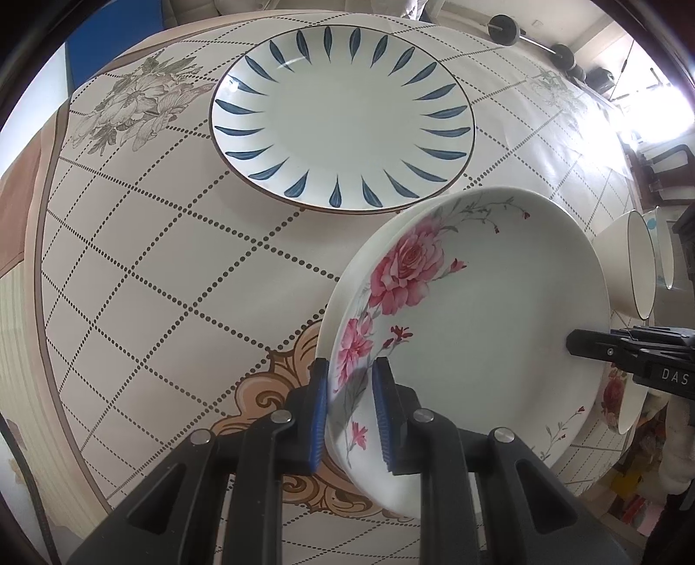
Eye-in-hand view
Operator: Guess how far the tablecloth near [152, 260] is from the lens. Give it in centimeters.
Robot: 14.3 centimeters
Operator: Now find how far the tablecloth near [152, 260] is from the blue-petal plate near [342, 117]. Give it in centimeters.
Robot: 16.7 centimeters
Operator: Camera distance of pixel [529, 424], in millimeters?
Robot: 147 millimeters
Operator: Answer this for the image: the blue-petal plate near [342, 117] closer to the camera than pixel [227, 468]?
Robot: no
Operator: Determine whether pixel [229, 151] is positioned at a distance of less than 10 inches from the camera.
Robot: yes
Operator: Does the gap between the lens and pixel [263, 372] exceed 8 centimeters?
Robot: yes
